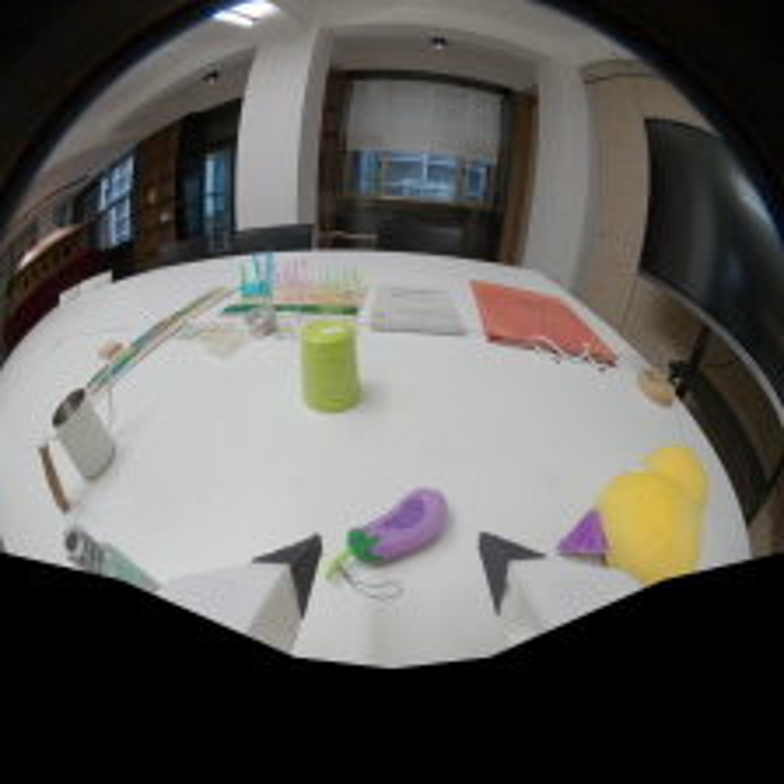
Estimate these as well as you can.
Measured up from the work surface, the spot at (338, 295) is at 1.3 inches.
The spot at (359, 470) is 0.0 inches above the work surface.
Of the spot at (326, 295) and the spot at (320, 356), the spot at (326, 295) is lower.
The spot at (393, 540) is 1.1 inches above the work surface.
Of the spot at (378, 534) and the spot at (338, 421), the spot at (338, 421) is lower.
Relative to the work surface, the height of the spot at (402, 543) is 1.0 inches.
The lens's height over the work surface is 9.1 inches.
